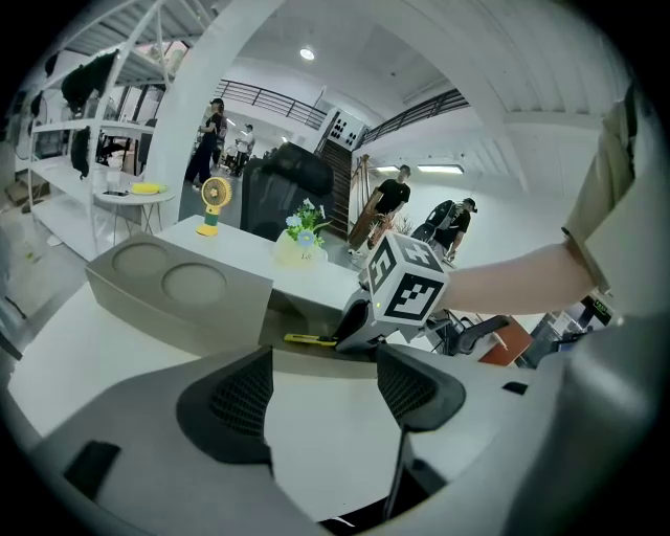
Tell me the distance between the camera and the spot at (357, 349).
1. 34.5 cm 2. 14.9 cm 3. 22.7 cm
3. 22.7 cm

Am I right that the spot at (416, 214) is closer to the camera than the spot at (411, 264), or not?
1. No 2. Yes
1. No

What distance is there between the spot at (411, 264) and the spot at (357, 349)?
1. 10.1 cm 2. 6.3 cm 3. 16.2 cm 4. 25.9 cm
3. 16.2 cm

